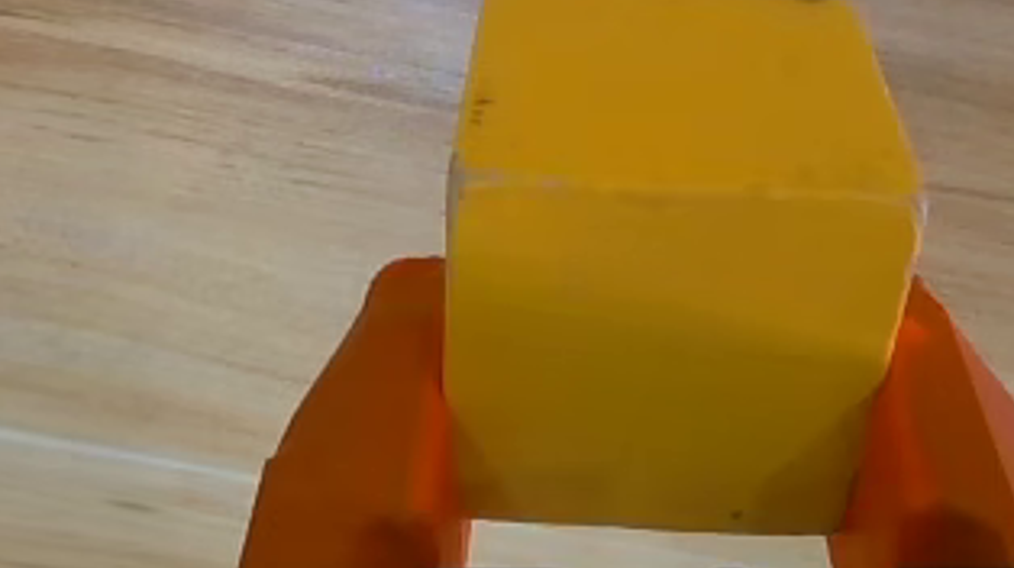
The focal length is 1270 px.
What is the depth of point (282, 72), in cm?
23.5
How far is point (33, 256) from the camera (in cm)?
25.4
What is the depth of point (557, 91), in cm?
12.0
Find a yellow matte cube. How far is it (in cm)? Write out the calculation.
Position in the image: (686, 175)
Endpoints: (451, 242), (912, 273)
Span in the image = √((912 − 451)² + (273 − 242)²) = 462 px
Physical span ≈ 4.1 cm
Depth = focal length × physical span ÷ span in the image = 1270 × 4.1 ÷ 462 = 11.3 cm
